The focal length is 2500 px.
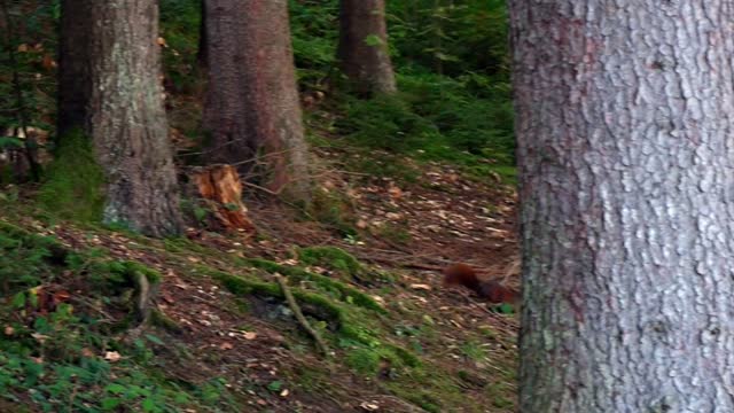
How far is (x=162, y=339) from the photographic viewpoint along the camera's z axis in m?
14.0

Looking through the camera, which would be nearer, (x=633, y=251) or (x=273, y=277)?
(x=633, y=251)

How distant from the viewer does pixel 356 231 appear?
850 inches

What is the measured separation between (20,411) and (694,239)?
3.97 metres

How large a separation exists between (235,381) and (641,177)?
18.0ft

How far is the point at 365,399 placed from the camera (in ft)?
47.7

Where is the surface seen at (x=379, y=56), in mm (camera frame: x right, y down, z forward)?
(144, -1792, 29984)

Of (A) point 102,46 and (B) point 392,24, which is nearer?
(A) point 102,46

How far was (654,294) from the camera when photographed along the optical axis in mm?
8773

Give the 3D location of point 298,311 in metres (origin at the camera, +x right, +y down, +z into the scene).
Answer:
(-0.43, 0.66, 15.78)

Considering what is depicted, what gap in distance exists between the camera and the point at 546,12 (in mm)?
8992

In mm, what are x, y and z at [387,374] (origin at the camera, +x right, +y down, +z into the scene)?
(124, 1036, 15437)

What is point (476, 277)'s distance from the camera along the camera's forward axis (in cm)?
2028

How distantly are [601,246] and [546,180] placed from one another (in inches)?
15.0

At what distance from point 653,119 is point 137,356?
5.29m

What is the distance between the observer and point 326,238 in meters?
20.7

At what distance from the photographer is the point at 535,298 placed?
9.35 metres

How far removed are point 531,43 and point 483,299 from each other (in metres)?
10.9

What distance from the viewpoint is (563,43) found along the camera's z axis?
8.94 meters

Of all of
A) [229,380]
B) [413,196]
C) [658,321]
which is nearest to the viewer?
[658,321]

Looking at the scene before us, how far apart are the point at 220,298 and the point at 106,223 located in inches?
64.3

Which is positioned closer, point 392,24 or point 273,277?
point 273,277

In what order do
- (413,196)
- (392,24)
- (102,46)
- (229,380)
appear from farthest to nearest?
1. (392,24)
2. (413,196)
3. (102,46)
4. (229,380)
